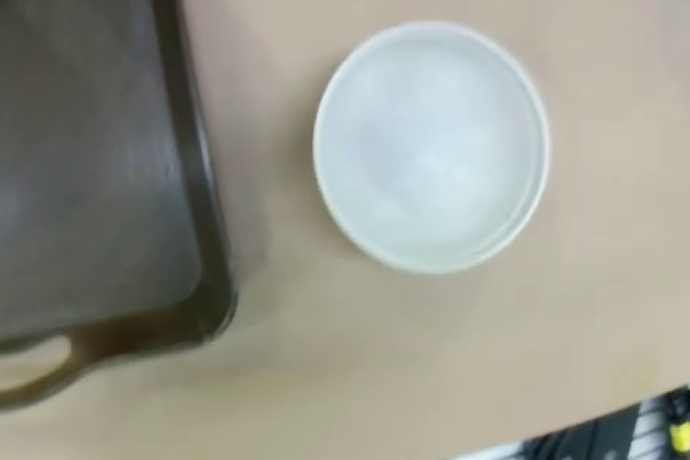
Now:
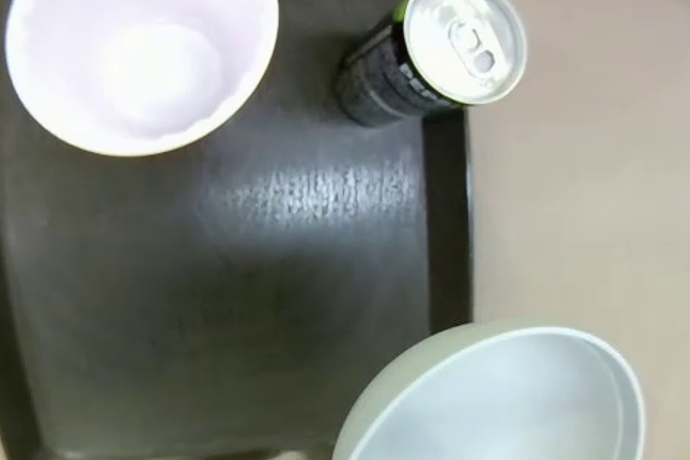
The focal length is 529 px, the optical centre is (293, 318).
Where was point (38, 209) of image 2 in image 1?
out of view
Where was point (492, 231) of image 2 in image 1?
[262, 44]
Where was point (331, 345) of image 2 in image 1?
[76, 203]
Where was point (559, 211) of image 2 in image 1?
[367, 12]
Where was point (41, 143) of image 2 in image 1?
out of view
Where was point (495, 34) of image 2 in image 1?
out of view
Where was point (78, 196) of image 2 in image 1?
out of view
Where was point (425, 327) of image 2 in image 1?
[187, 172]
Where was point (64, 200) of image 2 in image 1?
out of view
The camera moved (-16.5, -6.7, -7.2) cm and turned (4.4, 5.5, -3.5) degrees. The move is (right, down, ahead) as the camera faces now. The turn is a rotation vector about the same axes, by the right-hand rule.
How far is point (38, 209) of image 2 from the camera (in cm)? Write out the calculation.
Same point in image 1: out of view, so can't triangulate
Estimated depth ≈ 26.7 cm
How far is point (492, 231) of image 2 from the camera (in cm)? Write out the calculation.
Same point in image 1: (262, 44)
Lens distortion: too large to triangulate
Estimated depth ≈ 33.3 cm
